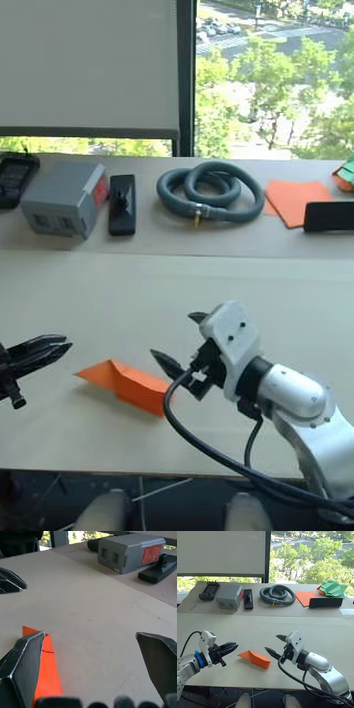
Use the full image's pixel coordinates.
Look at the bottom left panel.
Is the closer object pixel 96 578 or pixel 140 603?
pixel 140 603

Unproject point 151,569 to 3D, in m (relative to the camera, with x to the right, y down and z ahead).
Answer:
(0.172, -0.137, 0.397)

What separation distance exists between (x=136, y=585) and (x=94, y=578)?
4.25 inches

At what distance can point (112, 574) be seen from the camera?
1.342 feet

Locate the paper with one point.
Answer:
(47, 667)

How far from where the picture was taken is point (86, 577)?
0.39 metres

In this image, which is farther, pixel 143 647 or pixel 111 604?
pixel 111 604

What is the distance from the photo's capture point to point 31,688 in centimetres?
7.3

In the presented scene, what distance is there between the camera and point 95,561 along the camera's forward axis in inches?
19.07

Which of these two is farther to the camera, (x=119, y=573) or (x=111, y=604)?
(x=119, y=573)

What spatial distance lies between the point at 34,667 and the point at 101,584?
307 mm

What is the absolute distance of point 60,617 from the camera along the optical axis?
0.26 meters

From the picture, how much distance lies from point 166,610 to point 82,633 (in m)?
0.17

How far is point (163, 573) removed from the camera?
37.8cm

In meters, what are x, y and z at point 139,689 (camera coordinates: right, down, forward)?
(0.058, 0.080, 0.167)

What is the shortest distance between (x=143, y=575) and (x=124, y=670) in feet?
0.92

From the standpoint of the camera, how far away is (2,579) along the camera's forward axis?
16.2cm

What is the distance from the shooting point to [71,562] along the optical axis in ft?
1.56
